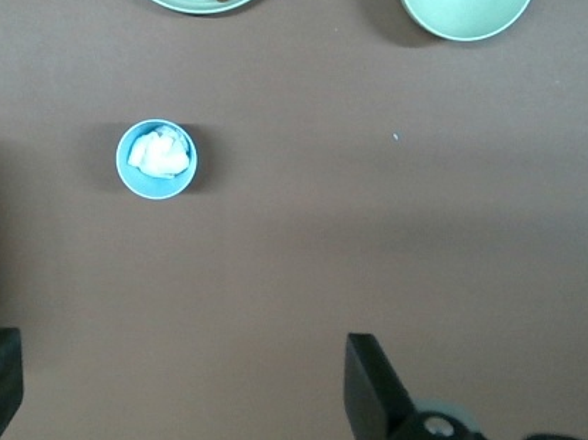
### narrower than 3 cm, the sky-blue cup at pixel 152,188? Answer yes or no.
no

